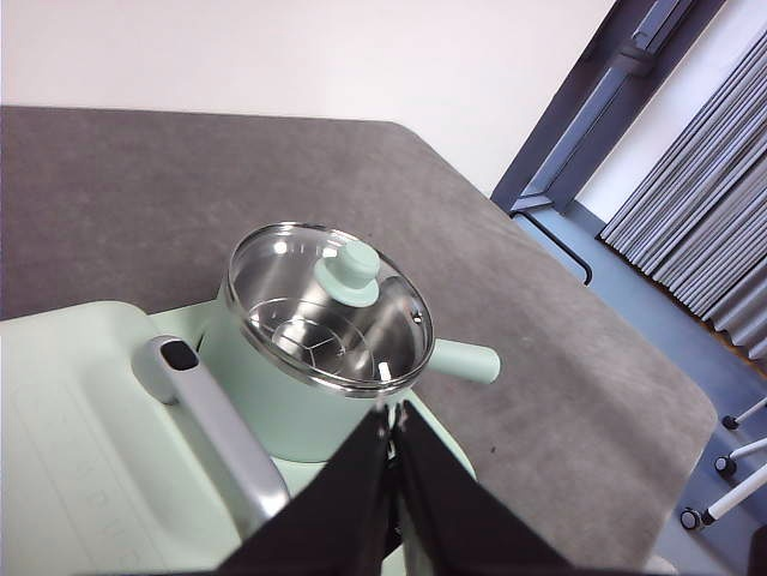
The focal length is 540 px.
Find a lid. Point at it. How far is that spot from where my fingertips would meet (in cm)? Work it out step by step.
Where the fingertips would meet: pixel (396, 419), depth ≈ 12.3 cm
Lid: pixel (328, 309), depth ≈ 37.8 cm
Forward = object depth − fingertip depth = 37.8 − 12.3 = 25.5 cm
Right of the fingertips ≈ -4.5 cm
Down from the fingertips ≈ -1.5 cm
Straight-line distance = √(forward² + right² + down²) = √(25.5² + (-4.5)² + (-1.5)²) = 25.9 cm
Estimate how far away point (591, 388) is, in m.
0.73
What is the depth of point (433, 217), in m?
0.88
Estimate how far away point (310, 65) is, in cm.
85.9
